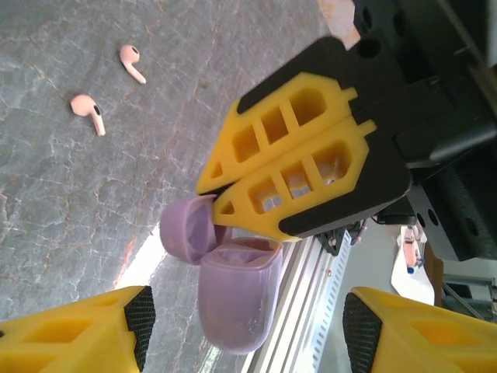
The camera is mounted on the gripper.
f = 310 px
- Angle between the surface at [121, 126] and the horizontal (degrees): 0°
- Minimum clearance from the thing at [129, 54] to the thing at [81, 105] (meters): 0.05 meters
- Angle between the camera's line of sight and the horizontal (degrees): 42°
